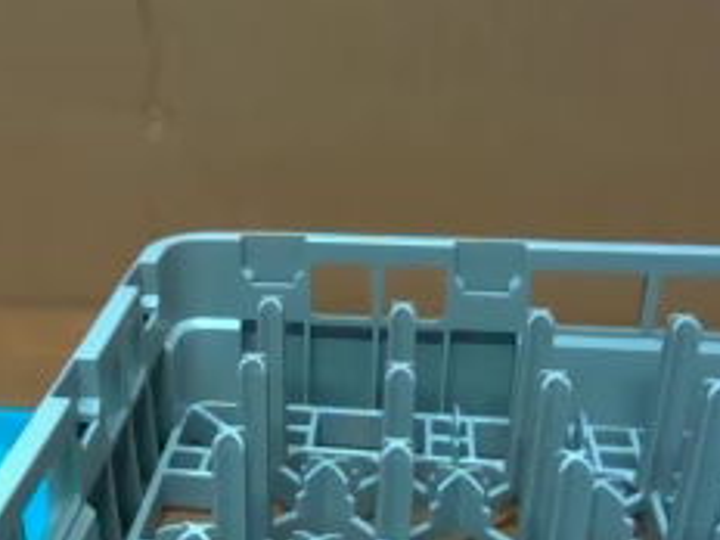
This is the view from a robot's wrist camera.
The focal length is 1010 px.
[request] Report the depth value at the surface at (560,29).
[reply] 55.8 cm.
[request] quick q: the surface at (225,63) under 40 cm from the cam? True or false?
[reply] False.
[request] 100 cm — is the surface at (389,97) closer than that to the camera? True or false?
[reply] True.
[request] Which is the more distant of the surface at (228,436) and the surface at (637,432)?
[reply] The surface at (637,432).
